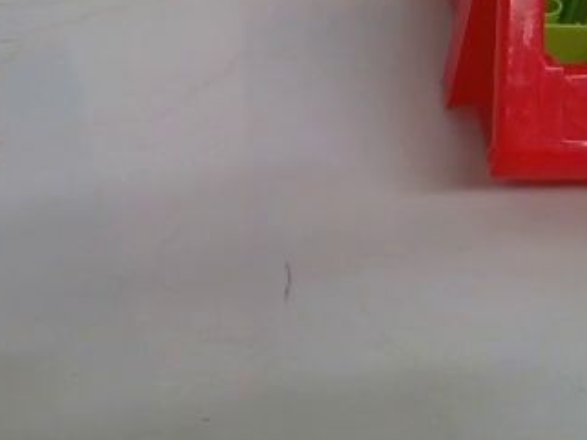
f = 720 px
### Which one's further back, the point at [394, 88] or the point at [405, 338]?
The point at [394, 88]

### camera to the point at [334, 377] distance pls
18.0 cm

### Along the viewing direction, how far away is the point at [442, 265]?
20.4 cm

### am i right that the point at [312, 157] is further from camera than the point at [110, 360]
(Y/N)
Y

